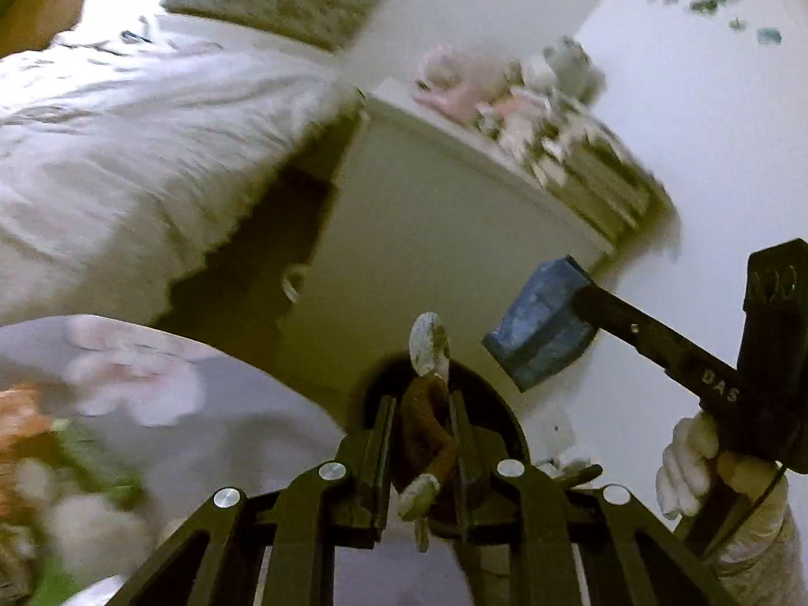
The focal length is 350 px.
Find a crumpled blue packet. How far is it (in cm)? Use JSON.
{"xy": [541, 328], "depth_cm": 19.5}
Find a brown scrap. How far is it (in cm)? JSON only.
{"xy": [427, 344], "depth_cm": 14.3}
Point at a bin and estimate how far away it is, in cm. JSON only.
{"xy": [498, 401], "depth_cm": 53.4}
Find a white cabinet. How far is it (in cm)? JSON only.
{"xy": [429, 238], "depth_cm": 65.6}
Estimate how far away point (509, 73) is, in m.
1.260
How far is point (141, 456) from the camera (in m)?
0.170
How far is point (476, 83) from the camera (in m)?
1.316
